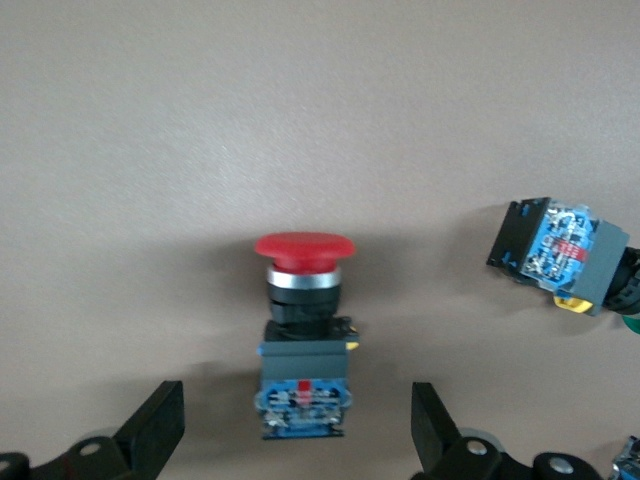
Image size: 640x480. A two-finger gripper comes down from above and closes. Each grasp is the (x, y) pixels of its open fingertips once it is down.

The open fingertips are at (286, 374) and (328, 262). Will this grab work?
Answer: No

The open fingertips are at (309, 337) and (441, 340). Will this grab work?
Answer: No

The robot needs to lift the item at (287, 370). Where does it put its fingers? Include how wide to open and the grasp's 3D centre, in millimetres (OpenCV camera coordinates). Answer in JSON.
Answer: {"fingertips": [[237, 330], [375, 326]], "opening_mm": 59, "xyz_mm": [-7, 36, 165]}

